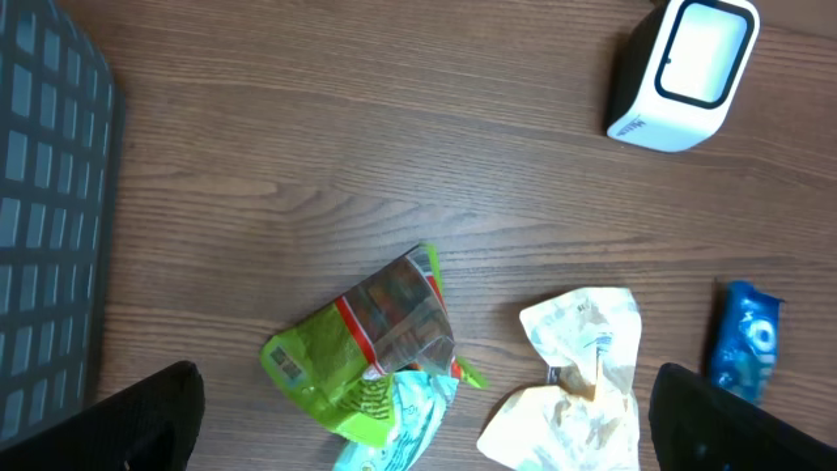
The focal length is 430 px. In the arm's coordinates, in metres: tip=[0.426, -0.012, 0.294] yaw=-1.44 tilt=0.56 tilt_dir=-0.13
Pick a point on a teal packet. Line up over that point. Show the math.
Teal packet: pixel (423, 391)
Spot straight below the gripper: (367, 303)
Error right in the picture ≈ 0.044 m
Error up in the picture ≈ -0.069 m
Picture right, in the arm's axes = (cos(yaw), sin(yaw)) = (cos(-1.44), sin(-1.44)) = (0.130, -0.991)
Picture up, in the arm's axes = (-sin(yaw), cos(yaw)) = (0.991, 0.130)
Move = error right × picture right + error up × picture up = 0.044 × (0.130, -0.991) + (-0.069) × (0.991, 0.130) = (-0.063, -0.053) m
Goal = tip + move = (0.426, -0.012) + (-0.063, -0.053) = (0.363, -0.065) m
Length of the move = √((-0.063)² + (-0.053)²) = 0.082 m
Lined up to begin with (within 0.02 m)? 0.082 ≥ 0.02, so no
